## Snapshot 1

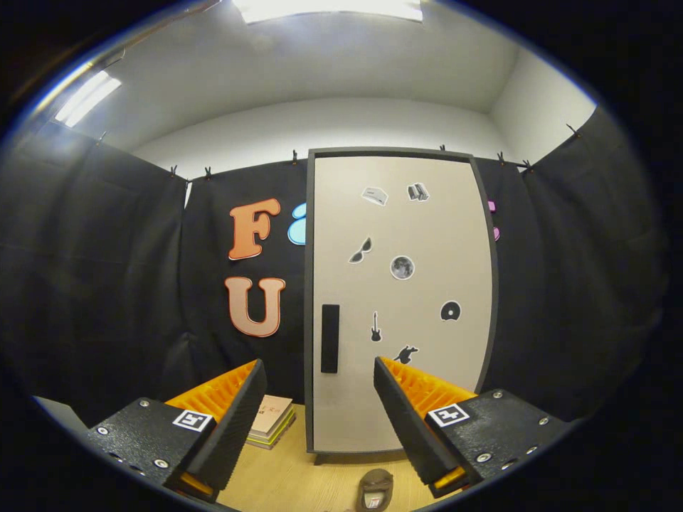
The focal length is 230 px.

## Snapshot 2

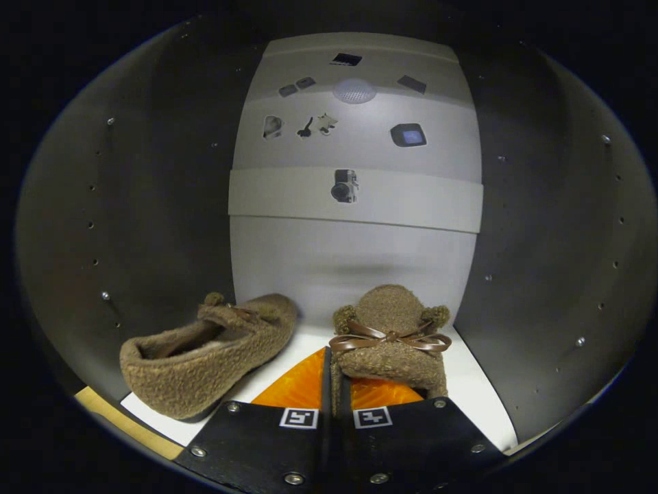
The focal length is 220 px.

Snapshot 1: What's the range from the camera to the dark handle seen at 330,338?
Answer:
About 36.3 cm.
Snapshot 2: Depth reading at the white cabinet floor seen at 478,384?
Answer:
About 14.9 cm.
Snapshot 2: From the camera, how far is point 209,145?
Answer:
About 21.8 cm.
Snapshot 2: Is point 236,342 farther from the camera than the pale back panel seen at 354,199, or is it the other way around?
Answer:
The pale back panel seen at 354,199.
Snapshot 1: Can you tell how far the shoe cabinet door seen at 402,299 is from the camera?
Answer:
About 38.2 cm.
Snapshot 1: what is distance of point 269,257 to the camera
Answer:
About 98.1 cm.
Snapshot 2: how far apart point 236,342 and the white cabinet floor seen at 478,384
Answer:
About 24.2 cm.
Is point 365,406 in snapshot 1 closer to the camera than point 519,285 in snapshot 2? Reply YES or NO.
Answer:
NO.
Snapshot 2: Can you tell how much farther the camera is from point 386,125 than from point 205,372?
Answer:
About 12.7 cm.
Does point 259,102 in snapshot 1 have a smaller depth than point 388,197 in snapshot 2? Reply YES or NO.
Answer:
NO.
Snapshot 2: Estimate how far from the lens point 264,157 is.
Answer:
About 26.8 cm.
